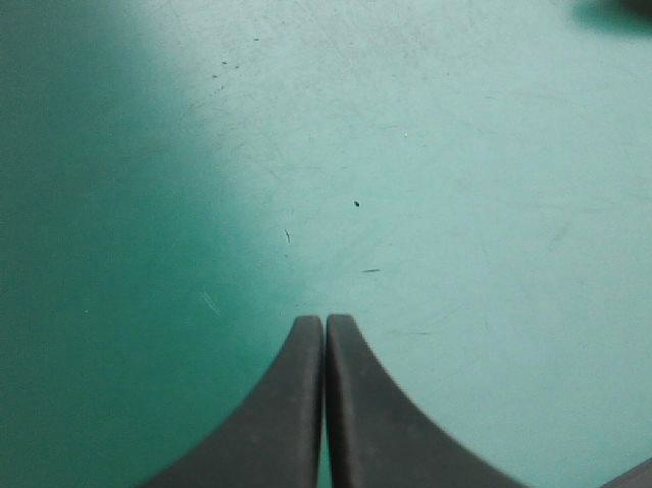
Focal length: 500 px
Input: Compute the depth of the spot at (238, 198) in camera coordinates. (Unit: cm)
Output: 29.3
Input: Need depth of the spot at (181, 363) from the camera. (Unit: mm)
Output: 253
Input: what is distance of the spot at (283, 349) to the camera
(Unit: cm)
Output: 9.7
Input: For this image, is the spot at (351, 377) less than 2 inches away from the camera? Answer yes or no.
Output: no
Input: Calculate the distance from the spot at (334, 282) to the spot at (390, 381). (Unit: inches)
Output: 6.9
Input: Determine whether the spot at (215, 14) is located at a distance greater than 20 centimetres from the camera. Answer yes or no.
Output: yes
